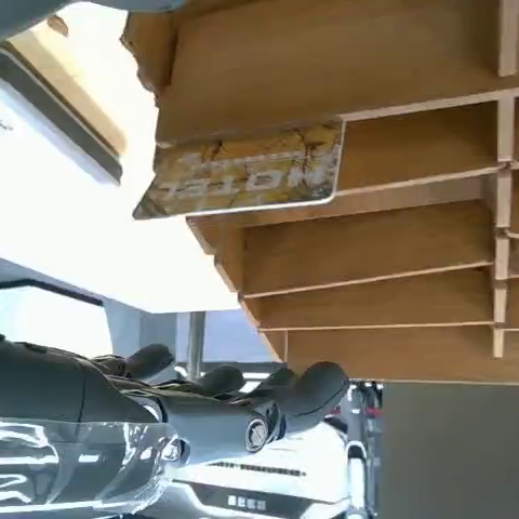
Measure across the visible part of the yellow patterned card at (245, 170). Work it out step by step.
True span ≈ 5.3 cm
Edge pixels: (153, 181), (340, 159)
Apparent span = sqrt((340 - 153)^2 + (181 - 159)^2) = 188 px
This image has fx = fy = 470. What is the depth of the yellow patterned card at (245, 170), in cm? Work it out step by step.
Depth = focal length * true span / apparent span = 470 * 5.3 / 188 = 13.2 cm
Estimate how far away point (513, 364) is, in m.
0.200
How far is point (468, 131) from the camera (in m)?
0.139
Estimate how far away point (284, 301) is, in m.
0.226
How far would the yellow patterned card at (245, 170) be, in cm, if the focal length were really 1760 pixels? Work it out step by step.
Depth = focal length * true span / apparent span = 1760 * 5.3 / 188 = 49.6 cm
